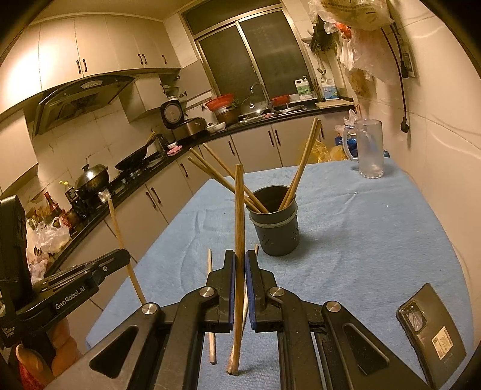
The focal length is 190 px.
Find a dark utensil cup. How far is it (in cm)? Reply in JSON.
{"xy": [276, 228], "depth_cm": 27.9}
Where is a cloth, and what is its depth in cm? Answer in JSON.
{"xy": [373, 243], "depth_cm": 25.3}
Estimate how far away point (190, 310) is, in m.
0.066
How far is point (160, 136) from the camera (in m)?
1.736
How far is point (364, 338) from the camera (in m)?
0.045
